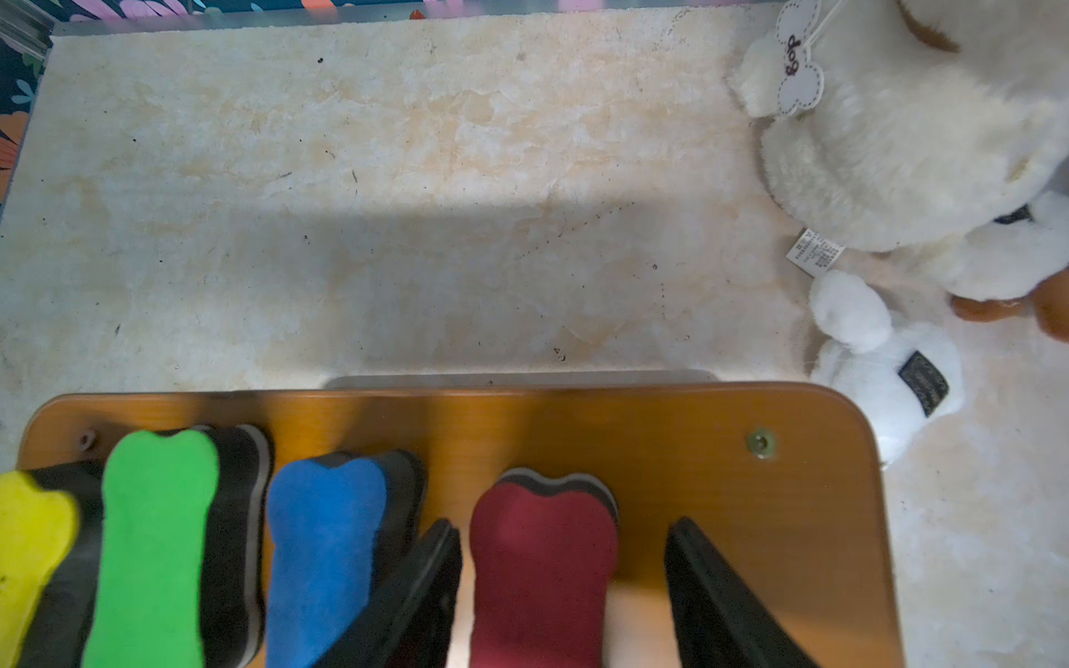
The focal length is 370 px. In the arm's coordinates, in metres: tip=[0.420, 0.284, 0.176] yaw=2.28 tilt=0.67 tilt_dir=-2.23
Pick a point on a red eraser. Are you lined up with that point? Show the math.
Red eraser: at (543, 554)
Going straight down, the gripper lands at: (552, 538)
Error right in the image ≈ -0.001 m
Error up in the image ≈ -0.002 m
Image right, in the arm's axes = (cos(yaw), sin(yaw)) = (cos(2.28), sin(2.28)) = (-0.651, 0.759)
Image up, in the arm's axes = (-sin(yaw), cos(yaw)) = (-0.759, -0.651)
Move = error right × image right + error up × image up = -0.001 × (-0.651, 0.759) + (-0.002) × (-0.759, -0.651) = (0.002, 0.001) m
New position = tip + move = (0.420, 0.284) + (0.002, 0.001) = (0.422, 0.285) m
Length of the move = √(0.002² + 0.001²) = 0.002 m
Lined up (within 0.02 m)? 0.002 < 0.02, so yes
